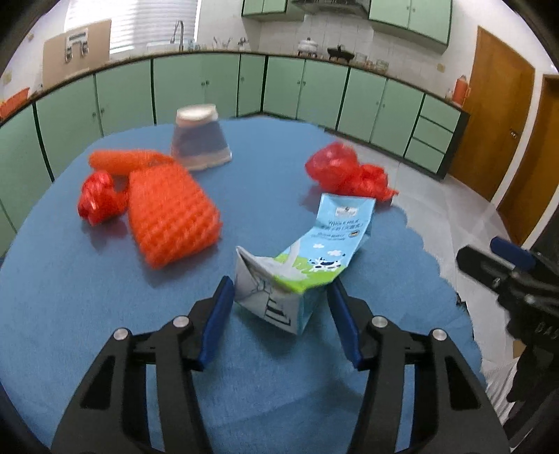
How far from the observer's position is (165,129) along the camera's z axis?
1.213 feet

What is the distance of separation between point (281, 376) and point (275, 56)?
8.346 ft

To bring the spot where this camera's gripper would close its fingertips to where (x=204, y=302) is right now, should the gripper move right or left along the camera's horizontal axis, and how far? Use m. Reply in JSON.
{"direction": "left", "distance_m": 0.035}

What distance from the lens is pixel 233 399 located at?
0.290ft

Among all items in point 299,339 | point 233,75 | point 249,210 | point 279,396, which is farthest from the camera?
point 233,75

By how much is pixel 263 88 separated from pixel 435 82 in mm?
1968

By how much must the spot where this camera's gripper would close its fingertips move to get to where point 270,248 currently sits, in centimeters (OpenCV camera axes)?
(-0.9, -2.0, 3.9)

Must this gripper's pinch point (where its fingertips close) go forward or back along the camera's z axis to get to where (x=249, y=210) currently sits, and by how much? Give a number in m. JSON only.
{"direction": "forward", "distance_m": 0.071}

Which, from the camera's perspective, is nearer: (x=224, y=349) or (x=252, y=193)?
(x=224, y=349)

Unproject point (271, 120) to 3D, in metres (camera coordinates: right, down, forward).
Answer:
(-0.021, -0.237, 0.424)

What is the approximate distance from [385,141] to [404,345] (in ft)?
6.988

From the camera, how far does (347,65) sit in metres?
1.494

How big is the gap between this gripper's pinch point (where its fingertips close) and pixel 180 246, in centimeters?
7.1

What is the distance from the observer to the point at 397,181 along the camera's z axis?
1.472 meters

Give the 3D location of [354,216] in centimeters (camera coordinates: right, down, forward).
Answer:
(5.4, -1.0, 15.3)

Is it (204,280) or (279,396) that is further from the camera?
(204,280)

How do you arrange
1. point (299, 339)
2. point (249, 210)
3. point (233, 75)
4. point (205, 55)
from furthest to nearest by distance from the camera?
point (233, 75) > point (205, 55) > point (249, 210) > point (299, 339)

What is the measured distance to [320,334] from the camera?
0.123m

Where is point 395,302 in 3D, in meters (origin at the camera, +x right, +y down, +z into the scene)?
(0.087, 0.056, 0.142)

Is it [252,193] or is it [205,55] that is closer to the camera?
[252,193]

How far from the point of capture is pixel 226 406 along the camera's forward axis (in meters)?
0.085

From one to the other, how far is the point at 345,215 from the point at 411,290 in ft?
0.281

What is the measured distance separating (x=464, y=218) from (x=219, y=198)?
186.5cm

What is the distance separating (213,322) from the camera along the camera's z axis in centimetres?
8.0

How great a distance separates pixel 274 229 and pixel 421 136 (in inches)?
80.12

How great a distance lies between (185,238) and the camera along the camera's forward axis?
13.4 cm

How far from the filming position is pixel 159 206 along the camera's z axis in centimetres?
13.9
